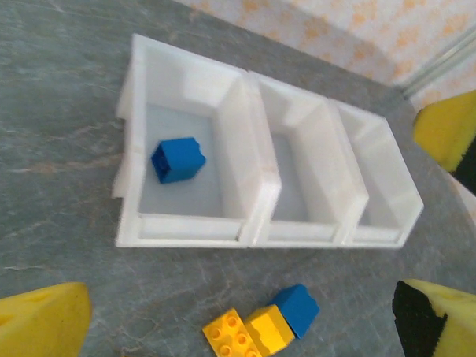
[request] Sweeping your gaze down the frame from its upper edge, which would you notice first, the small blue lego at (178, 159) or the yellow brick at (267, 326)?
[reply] the small blue lego
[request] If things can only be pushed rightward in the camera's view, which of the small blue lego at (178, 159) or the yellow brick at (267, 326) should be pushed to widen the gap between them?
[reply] the yellow brick
